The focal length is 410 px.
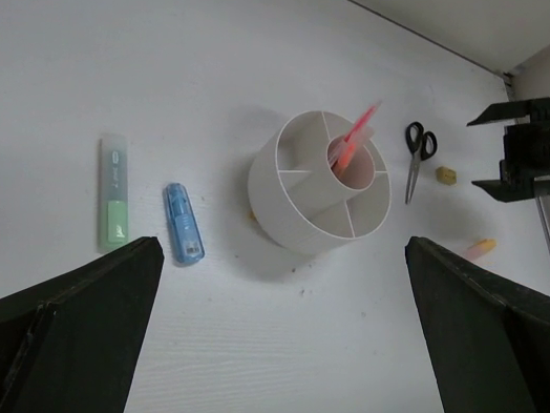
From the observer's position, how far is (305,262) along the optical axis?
19.09 inches

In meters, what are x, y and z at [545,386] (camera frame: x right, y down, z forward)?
(0.045, 0.030, 0.065)

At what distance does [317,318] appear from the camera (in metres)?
0.47

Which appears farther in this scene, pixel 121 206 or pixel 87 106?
pixel 87 106

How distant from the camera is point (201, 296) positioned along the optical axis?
41.5 cm

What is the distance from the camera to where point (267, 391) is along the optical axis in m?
0.41

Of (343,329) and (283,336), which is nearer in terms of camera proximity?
(283,336)

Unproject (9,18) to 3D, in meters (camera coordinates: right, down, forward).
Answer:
(-0.264, -0.188, 0.420)

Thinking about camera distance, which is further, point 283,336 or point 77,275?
point 283,336

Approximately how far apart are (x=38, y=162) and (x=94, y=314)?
0.34 m

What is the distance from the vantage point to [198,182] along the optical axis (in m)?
0.46

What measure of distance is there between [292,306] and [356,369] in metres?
0.11

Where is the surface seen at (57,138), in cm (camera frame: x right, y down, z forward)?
(-20.8, -6.5, 40.2)

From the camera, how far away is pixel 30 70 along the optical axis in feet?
1.35

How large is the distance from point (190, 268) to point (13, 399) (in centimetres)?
34.5

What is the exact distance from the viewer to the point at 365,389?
0.47 metres

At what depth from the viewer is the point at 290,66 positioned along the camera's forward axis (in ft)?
1.91

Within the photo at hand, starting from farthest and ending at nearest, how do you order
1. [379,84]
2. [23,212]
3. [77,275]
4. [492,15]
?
1. [492,15]
2. [379,84]
3. [23,212]
4. [77,275]

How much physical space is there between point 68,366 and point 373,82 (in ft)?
2.12

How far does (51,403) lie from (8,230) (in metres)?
0.33

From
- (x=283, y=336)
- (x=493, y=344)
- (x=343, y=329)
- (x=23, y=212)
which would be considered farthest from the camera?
(x=343, y=329)

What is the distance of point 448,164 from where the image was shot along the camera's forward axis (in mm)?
682

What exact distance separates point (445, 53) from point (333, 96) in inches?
14.06
